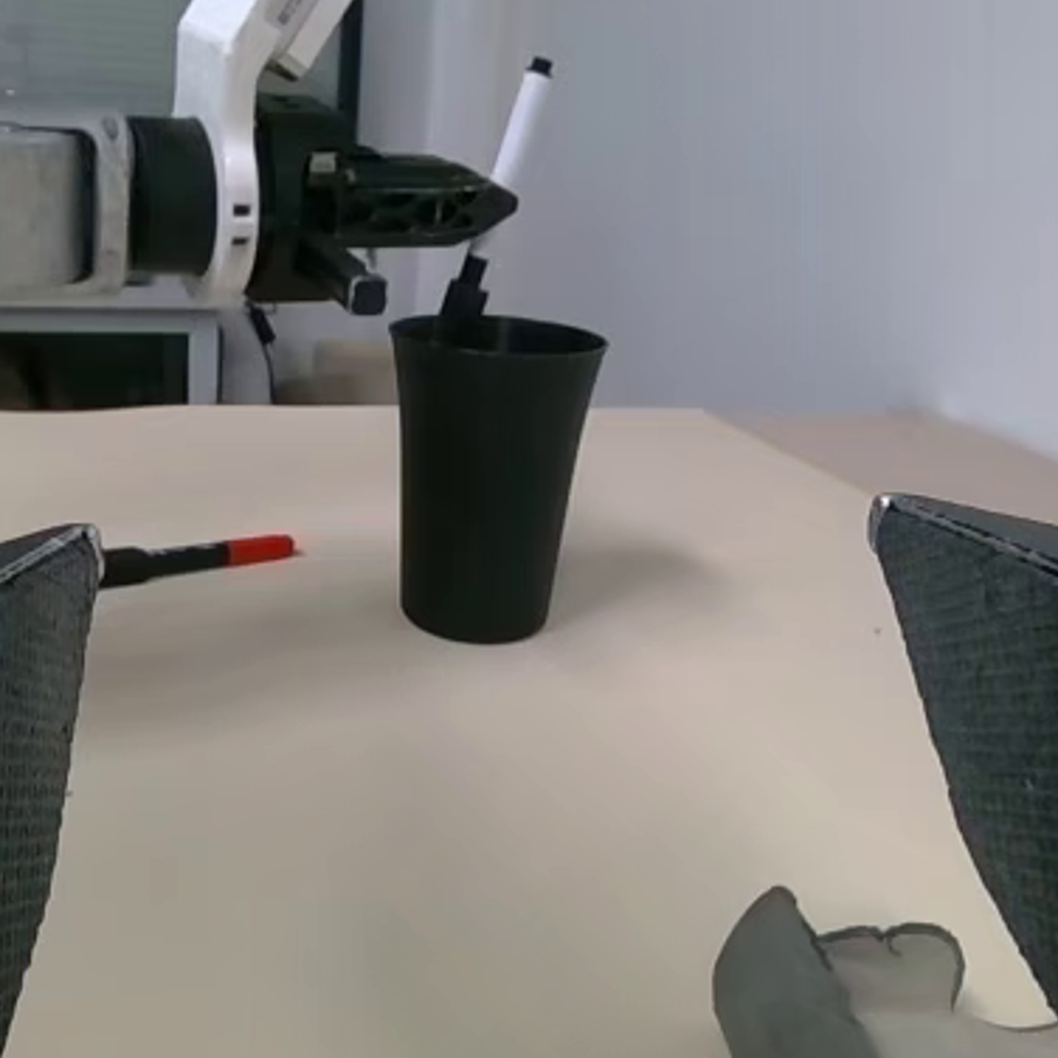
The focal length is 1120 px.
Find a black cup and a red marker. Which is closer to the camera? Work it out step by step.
Black cup: at (479, 507), depth ≈ 40.7 cm
Red marker: at (128, 564), depth ≈ 45.9 cm
Comparison: 40.7 < 45.9
Answer: black cup
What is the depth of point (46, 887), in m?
0.08
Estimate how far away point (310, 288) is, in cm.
37.2
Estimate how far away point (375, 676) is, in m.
0.39
